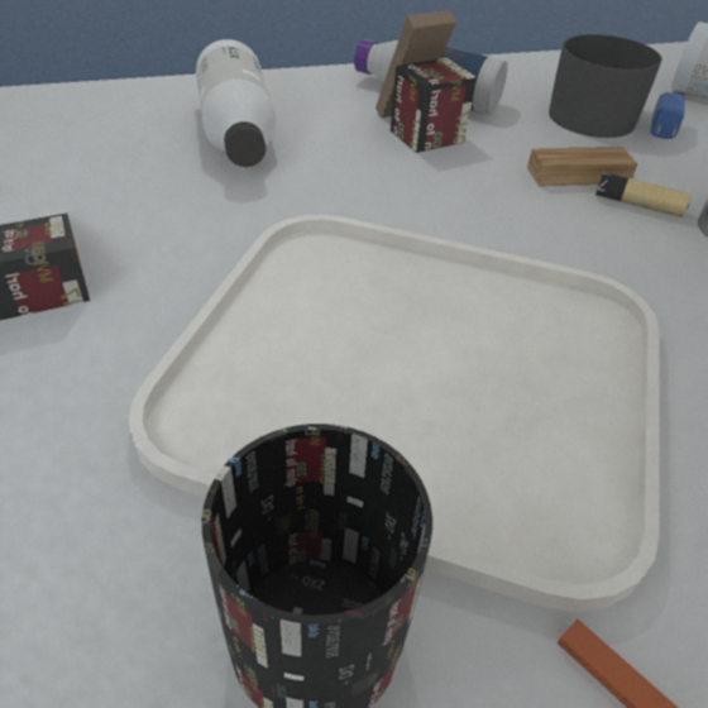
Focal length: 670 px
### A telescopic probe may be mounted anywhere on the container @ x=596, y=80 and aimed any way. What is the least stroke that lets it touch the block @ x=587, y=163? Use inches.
2.0 in.

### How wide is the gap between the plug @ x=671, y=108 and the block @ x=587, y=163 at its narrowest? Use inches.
2.5 in.

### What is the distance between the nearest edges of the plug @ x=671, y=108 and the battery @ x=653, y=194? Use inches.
4.1 in.

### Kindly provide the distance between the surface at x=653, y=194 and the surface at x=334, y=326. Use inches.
10.9 in.

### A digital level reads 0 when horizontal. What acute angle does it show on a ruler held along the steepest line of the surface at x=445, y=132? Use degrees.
90°.

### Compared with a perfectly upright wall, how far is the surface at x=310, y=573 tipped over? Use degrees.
90°.

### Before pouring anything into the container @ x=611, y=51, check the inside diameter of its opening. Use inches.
3.2 in.

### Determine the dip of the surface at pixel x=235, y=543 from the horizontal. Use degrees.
89°.

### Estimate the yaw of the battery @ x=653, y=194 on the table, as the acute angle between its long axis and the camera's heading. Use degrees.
68°.

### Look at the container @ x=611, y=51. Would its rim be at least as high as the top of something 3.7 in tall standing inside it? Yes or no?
No.

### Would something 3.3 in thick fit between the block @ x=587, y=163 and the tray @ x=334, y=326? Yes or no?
Yes.

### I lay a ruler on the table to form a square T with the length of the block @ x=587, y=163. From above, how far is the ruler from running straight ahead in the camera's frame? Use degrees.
8°.

